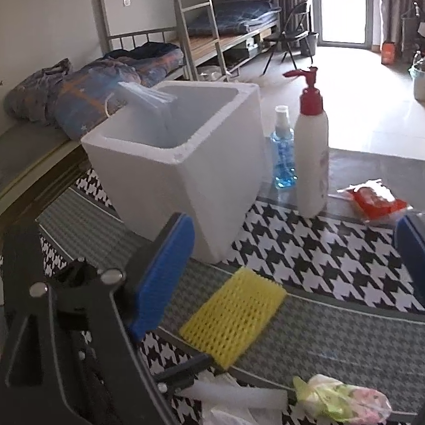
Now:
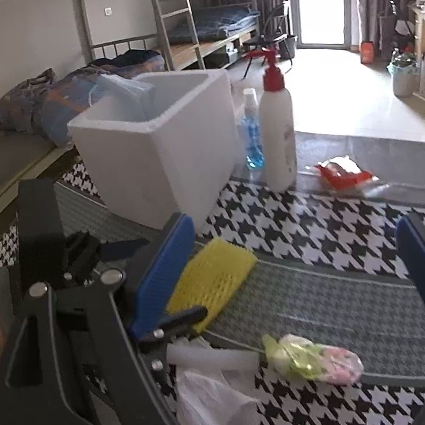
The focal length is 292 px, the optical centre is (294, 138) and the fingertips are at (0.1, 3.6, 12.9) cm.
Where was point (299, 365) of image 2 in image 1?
[331, 410]
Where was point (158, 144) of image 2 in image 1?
[185, 174]
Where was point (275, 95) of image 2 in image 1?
[312, 119]
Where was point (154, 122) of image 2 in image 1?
[180, 151]
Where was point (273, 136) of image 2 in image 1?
[307, 162]
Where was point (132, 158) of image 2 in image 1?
[154, 183]
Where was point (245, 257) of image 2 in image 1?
[274, 290]
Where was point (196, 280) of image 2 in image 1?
[223, 313]
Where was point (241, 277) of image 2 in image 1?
[270, 313]
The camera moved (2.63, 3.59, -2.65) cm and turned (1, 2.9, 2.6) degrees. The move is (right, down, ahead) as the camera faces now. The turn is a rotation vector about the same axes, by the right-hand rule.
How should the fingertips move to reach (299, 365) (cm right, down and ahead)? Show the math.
Match in image 1: (331, 410)
Lens distortion: too large to triangulate
Estimated depth ≈ 17.3 cm
Right of the camera ≈ 0.3 cm
Down from the camera ≈ 17.4 cm
From the fingertips = (right, down, depth) - fingertips = (0.3, 17.4, 17.3) - (0.1, 3.6, 12.9) = (0.2, 13.8, 4.4) cm
Between the fingers? no
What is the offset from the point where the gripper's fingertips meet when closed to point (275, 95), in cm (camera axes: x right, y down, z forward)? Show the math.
Match in image 1: (312, 119)
Lens distortion: small
Without the rotation = (312, 119) rotated by (-1, -2.9, -2.6) degrees = (296, 124)
Shift in y = 124 - 95 = 29 px
Pixels from centre = 124 - 138 = -14 px
Depth = (focal length · move down - pixels from centre · move ahead) / shift = (292 · 3.59 - (-14) · (-2.65)) / 29 = (1048.28 - 37.1) / 29 = 1011.18 / 29 = 34.9 cm
Right of the camera = (x - centre x) · depth / focal length = (275 - 294) · 34.9 / 292 = -2.3 cm
Down from the camera = (y - centre y) · depth / focal length = (95 - 138) · 34.9 / 292 = -5.1 cm
From the fingertips = (right, down, depth) - fingertips = (-2.3, -5.1, 34.9) - (0.1, 3.6, 12.9) = (-2.4, -8.7, 22.0) cm
Between the fingers? no
